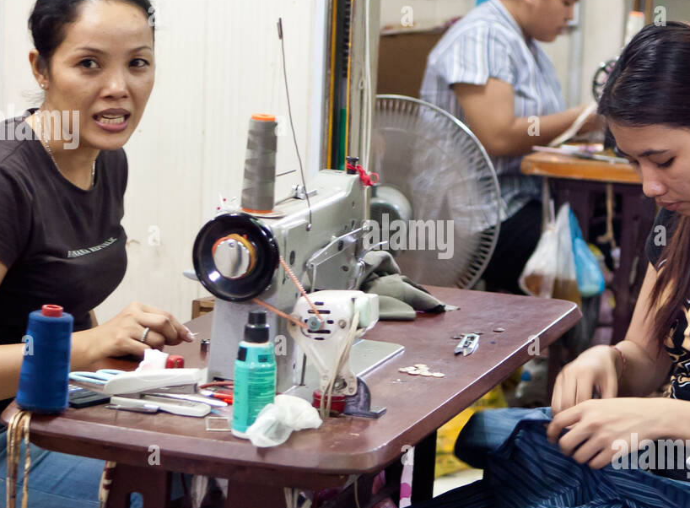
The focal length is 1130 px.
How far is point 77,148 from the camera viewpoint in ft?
7.04

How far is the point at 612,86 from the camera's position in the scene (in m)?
1.90

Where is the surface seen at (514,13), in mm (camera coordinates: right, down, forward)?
(651, -922, 4333)

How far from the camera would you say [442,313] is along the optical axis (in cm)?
243

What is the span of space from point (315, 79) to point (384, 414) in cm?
180

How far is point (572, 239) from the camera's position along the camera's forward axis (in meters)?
3.91

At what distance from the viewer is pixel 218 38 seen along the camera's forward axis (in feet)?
11.2

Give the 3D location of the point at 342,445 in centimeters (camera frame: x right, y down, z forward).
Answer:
(0, 26, 153)

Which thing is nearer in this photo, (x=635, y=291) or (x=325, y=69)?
(x=325, y=69)

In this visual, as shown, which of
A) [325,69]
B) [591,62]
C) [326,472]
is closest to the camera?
[326,472]

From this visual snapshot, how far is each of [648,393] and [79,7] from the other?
50.6 inches

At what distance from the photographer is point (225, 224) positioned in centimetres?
168

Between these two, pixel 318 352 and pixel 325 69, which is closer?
pixel 318 352

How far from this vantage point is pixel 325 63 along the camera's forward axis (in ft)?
10.9

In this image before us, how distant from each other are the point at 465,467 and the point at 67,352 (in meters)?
2.33

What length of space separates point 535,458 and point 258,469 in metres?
0.57

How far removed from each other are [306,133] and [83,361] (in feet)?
5.24

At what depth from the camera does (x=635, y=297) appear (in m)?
4.13

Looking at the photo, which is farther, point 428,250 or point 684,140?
point 428,250

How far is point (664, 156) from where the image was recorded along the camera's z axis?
1835mm

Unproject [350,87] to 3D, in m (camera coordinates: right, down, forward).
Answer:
(0.02, -0.49, 3.35)

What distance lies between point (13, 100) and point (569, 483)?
2423mm

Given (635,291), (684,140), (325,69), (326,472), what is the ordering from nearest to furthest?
(326,472) < (684,140) < (325,69) < (635,291)
